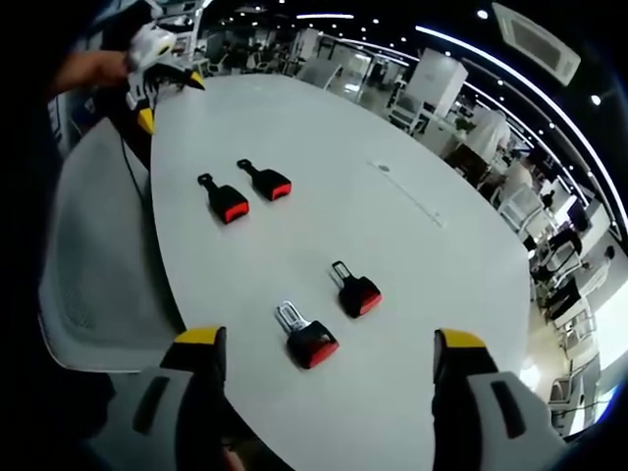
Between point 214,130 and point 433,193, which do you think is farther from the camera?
point 433,193

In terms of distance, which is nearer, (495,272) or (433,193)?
(495,272)

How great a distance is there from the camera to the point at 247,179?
402 mm

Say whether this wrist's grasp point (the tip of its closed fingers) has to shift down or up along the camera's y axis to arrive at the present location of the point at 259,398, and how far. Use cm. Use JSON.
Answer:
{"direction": "down", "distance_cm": 12.2}

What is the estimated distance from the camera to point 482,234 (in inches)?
22.26

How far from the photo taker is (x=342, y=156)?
22.43 inches

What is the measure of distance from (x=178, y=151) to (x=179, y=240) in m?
0.307

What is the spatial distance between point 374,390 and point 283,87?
149.8 centimetres

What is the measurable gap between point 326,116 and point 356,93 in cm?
448.3

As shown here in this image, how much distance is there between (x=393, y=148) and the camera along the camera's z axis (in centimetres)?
75.9

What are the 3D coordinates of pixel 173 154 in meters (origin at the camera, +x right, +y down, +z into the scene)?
(-0.378, -0.220, 0.399)

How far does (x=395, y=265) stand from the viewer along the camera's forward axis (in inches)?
14.29

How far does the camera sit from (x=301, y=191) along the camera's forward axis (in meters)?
0.419

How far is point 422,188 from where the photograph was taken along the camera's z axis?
23.56 inches

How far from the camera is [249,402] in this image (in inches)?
6.87

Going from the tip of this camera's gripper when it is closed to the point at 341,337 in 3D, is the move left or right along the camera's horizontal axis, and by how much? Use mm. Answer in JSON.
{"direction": "right", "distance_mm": 25}

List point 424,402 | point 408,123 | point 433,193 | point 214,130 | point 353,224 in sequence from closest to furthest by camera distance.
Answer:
point 424,402, point 353,224, point 214,130, point 433,193, point 408,123

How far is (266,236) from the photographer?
326 millimetres

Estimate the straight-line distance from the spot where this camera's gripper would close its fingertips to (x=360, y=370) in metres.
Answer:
0.162

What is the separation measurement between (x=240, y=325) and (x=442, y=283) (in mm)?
375

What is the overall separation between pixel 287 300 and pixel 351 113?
1.050 m

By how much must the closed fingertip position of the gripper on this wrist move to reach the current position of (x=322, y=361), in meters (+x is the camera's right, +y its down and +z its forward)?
(-0.002, 0.091, 0.105)

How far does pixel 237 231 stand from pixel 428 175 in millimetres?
706

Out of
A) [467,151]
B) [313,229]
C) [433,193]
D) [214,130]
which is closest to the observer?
[313,229]

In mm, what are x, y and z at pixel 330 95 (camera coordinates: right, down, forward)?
(65, -988, 1169)

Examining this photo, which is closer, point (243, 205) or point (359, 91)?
point (243, 205)

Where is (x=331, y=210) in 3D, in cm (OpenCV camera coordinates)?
(2.1, -5.9, 40.5)
